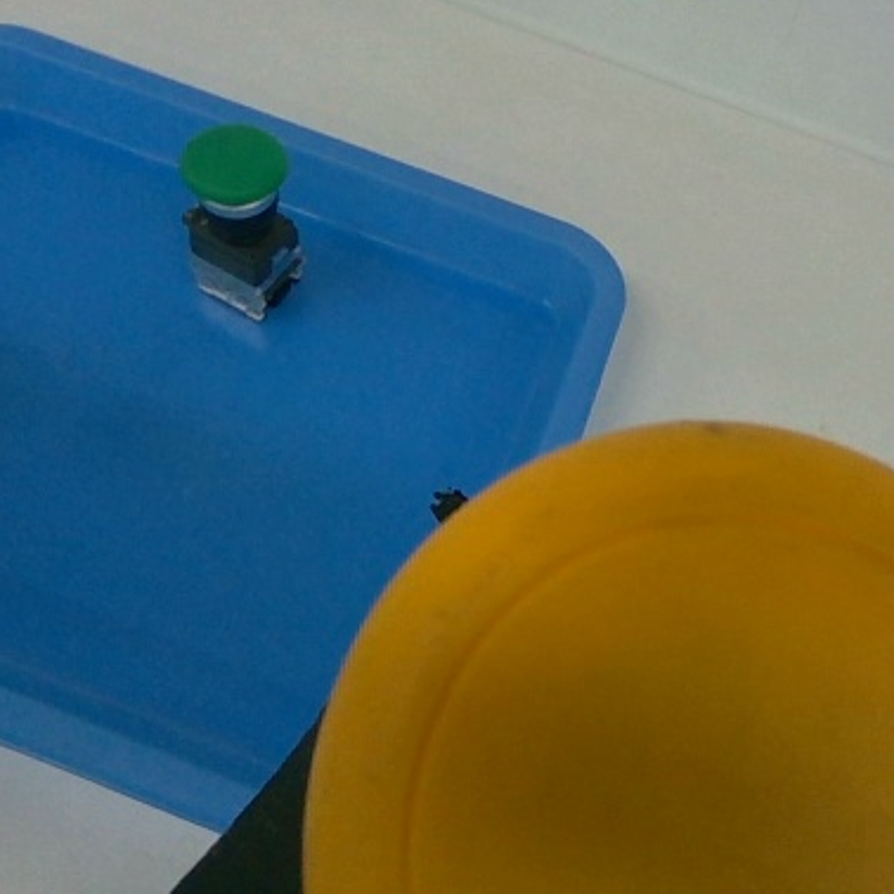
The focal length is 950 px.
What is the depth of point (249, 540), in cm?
33.5
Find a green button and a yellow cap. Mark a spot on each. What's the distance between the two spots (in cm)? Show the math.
Green button: at (232, 166), depth ≈ 33.3 cm
Yellow cap: at (701, 658), depth ≈ 7.1 cm
Offset in the image plane ≈ 14.4 cm
Depth offset = 33.3 - 7.1 = 26.2 cm
Straight-line distance = √(offset in the image plane² + depth offset²) = √(14.4² + 26.2²) = 29.9 cm
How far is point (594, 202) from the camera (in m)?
0.46
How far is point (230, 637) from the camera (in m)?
0.32
